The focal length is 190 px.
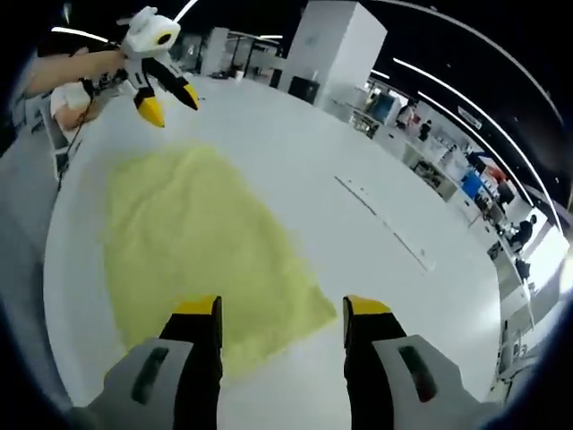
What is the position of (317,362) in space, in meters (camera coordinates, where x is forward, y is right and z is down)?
(0.143, 0.034, 0.143)

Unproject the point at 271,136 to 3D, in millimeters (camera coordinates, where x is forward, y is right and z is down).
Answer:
(483, -29, -215)

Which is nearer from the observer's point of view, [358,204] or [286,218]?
[286,218]

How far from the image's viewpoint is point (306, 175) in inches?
15.03

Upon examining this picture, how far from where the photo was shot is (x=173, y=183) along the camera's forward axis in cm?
25.6

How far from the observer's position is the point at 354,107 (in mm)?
2101

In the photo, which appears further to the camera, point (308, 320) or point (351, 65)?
point (351, 65)

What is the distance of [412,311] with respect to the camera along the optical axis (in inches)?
8.15

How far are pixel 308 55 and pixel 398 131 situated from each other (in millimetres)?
1821

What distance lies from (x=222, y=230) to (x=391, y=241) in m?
0.291

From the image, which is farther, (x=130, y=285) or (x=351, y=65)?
(x=351, y=65)

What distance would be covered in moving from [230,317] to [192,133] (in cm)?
41.8

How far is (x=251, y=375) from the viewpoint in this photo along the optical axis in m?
0.121

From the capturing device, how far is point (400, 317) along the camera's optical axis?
19.7 centimetres

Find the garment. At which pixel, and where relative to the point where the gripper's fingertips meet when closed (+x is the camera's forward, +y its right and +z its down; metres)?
[198, 252], offset (0.067, -0.105, -0.015)

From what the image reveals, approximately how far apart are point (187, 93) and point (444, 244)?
66.7 cm

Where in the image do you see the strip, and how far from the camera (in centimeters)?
[385,225], 34.0 centimeters

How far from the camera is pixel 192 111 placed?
503 mm

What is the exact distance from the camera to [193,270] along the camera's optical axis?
0.178 meters
